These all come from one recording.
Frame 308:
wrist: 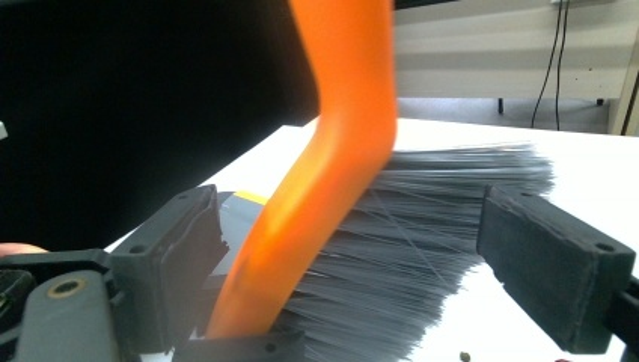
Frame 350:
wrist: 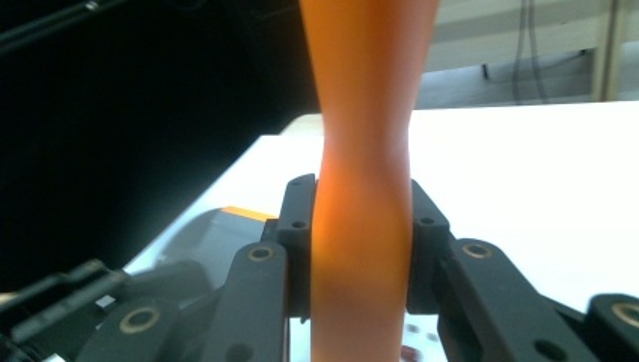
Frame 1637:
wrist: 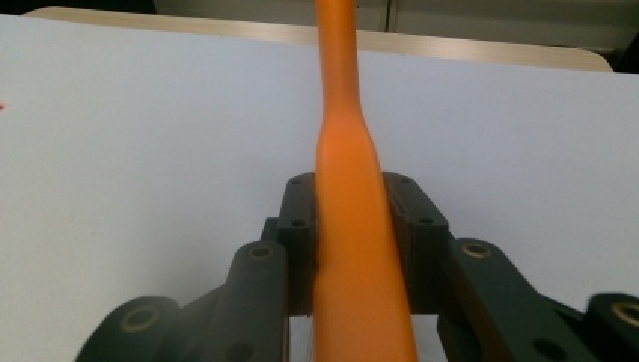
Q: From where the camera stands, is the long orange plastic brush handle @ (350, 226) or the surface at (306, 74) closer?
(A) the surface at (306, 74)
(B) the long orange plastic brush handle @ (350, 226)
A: (B) the long orange plastic brush handle @ (350, 226)
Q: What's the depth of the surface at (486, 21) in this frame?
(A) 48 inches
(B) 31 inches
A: (A) 48 inches
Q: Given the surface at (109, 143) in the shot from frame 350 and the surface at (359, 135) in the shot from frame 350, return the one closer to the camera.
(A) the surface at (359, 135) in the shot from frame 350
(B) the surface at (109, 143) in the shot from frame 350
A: (A) the surface at (359, 135) in the shot from frame 350
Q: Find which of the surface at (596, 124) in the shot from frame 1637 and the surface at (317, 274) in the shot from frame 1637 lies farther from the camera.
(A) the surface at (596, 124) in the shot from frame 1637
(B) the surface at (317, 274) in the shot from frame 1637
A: (A) the surface at (596, 124) in the shot from frame 1637
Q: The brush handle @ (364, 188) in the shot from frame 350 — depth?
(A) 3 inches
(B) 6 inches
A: (A) 3 inches
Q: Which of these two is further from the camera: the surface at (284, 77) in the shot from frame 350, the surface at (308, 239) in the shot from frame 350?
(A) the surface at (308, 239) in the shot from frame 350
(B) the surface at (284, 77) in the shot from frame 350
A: (B) the surface at (284, 77) in the shot from frame 350
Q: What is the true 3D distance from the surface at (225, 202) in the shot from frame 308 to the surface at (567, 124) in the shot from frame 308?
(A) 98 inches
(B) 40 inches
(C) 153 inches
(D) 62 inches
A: (D) 62 inches
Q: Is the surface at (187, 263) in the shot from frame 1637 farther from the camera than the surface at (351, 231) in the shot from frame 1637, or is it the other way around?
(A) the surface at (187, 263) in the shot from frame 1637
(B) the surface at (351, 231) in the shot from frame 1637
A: (A) the surface at (187, 263) in the shot from frame 1637
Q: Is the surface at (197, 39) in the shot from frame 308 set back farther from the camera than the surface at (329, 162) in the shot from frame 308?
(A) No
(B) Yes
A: (B) Yes
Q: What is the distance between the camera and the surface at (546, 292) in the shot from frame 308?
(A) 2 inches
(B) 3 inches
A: (B) 3 inches
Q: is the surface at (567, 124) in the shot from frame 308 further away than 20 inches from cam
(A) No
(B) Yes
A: (B) Yes
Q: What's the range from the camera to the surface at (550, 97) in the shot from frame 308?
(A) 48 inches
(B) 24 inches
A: (A) 48 inches
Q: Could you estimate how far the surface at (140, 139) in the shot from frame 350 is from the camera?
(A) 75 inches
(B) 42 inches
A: (B) 42 inches
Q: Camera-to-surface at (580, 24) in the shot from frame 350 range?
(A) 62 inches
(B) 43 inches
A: (B) 43 inches
